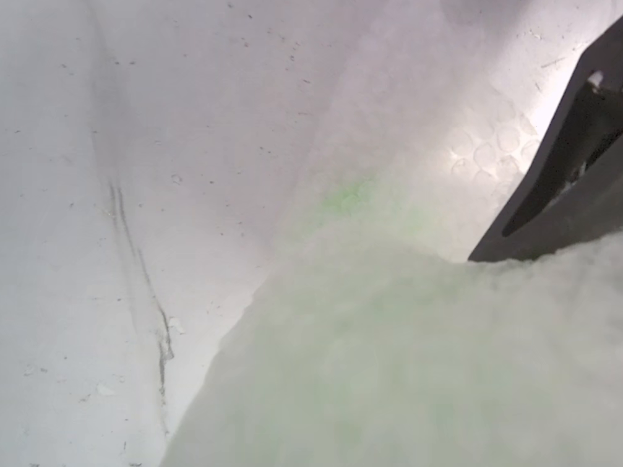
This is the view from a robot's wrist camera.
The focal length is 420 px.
Estimate the distance from the camera to the spot at pixel x=278, y=139.
21.2 cm
Which of the spot at pixel x=182, y=245 and the spot at pixel x=380, y=93 is at the front, depth-wise?
the spot at pixel x=380, y=93
The spot at pixel x=352, y=159 is less than 50 cm from camera, true?
yep
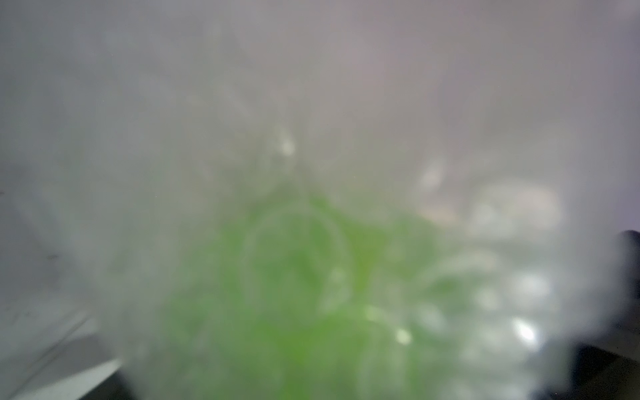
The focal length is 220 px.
Estimate the distance from the camera to the spot at pixel x=148, y=78.
6.9 cm
Which of the spot at pixel x=130, y=375 and the spot at pixel x=427, y=318 is at the front, depth-wise?
the spot at pixel x=130, y=375
The spot at pixel x=446, y=384 is less than 20 cm from camera, true?
yep
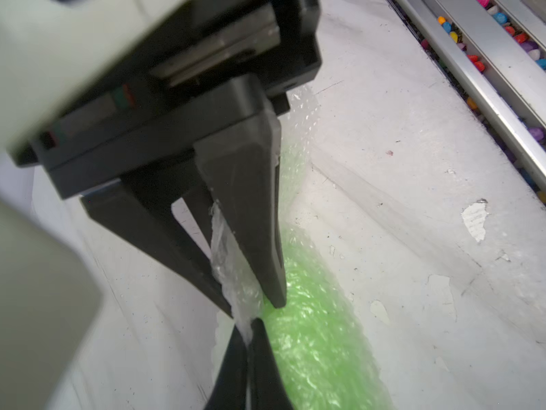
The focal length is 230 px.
Estimate the distance from the camera to the spot at pixel x=350, y=260.
21.4 cm
Which of the spot at pixel x=322, y=141 and the spot at pixel x=399, y=297 is at the front, depth-wise?
the spot at pixel x=399, y=297
The spot at pixel x=356, y=307 is less than 30 cm from camera, true?
yep
